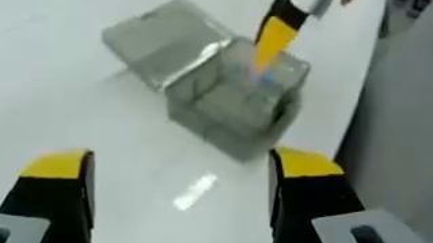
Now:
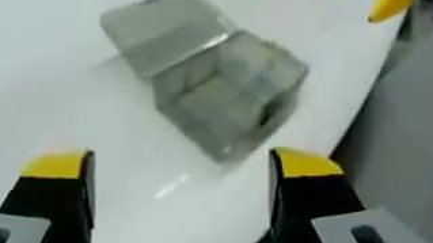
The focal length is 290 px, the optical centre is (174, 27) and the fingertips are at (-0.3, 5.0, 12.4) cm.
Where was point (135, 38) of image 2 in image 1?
[139, 52]
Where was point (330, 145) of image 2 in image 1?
[336, 142]
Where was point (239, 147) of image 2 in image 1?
[258, 145]
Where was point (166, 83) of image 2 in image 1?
[177, 92]
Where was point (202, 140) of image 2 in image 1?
[222, 142]
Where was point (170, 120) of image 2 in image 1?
[186, 127]
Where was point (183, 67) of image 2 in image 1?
[192, 75]
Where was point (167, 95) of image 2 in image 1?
[180, 103]
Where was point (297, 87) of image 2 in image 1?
[302, 84]
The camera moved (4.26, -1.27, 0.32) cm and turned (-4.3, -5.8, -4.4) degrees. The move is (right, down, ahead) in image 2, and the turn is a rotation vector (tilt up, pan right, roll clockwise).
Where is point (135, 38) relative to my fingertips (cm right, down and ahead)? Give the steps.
Same point in image 1: (139, 52)
Lens distortion: small
Corrected for the turn = (139, 52) rotated by (4.3, 5.8, 4.4) degrees = (168, 28)
Disparity in x = 168 − 135 = 33 px
Pixels from centre = 168 − 174 = -6 px
Depth = (focal length × move right − pixels from centre × move ahead) ÷ disparity = (290 × 4.26 − (-6) × 0.32) ÷ 33 = (1235.4 − (-1.92)) ÷ 33 = 1237.32 ÷ 33 = 37.5 cm
Right of the camera = (x − centre x) × depth ÷ focal length = (135 − 174) × 37.5 ÷ 290 = -5.0 cm
Down from the camera = (y − centre y) × depth ÷ focal length = (38 − 27) × 37.5 ÷ 290 = 1.4 cm
Offset = (right, down, depth) − fingertips = (-5.0, 1.4, 37.5) − (-0.3, 5.0, 12.4) = (-4.7, -3.6, 25.1) cm
If I closed now, would that point be between the fingertips? no
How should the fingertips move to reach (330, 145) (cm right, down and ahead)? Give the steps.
Same point in image 1: (336, 142)
Lens distortion: too large to triangulate
Estimated depth ≈ 28.3 cm
Right of the camera ≈ 18.4 cm
Down from the camera ≈ 13.9 cm
Offset = (right, down, depth) − fingertips = (18.4, 13.9, 28.3) − (-0.3, 5.0, 12.4) = (18.7, 8.9, 15.9) cm
If I closed now, would that point be between the fingertips? no
